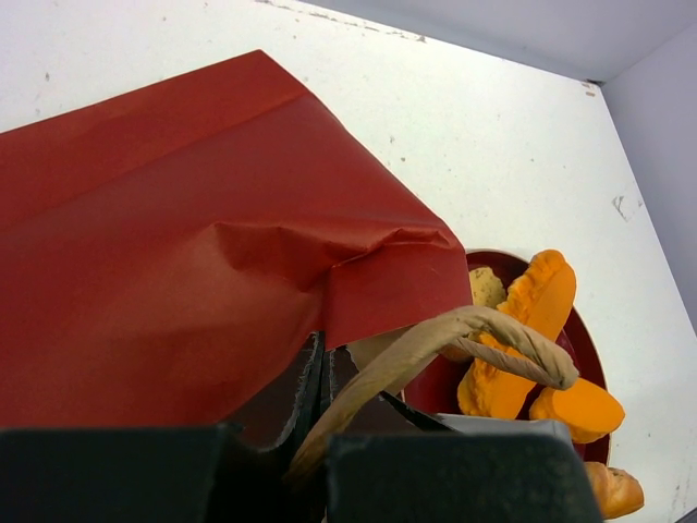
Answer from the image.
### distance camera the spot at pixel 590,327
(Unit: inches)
22.8 inches

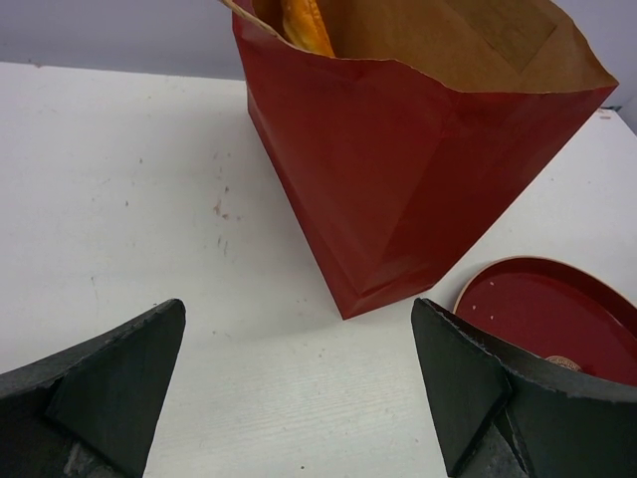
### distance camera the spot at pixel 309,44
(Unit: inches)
15.9 inches

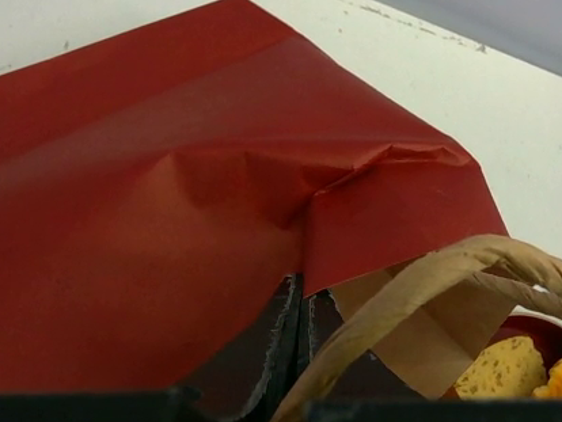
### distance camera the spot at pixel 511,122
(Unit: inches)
23.5 inches

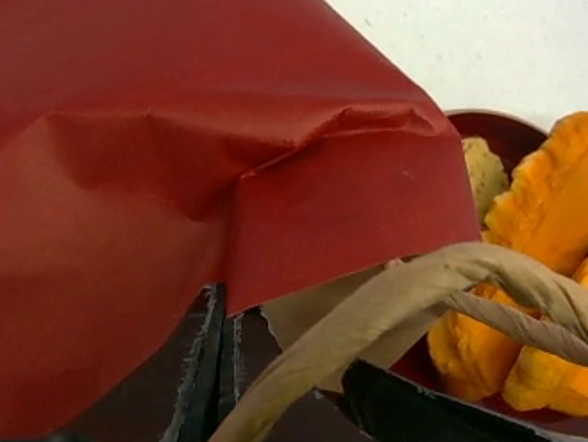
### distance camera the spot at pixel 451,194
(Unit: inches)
6.5 inches

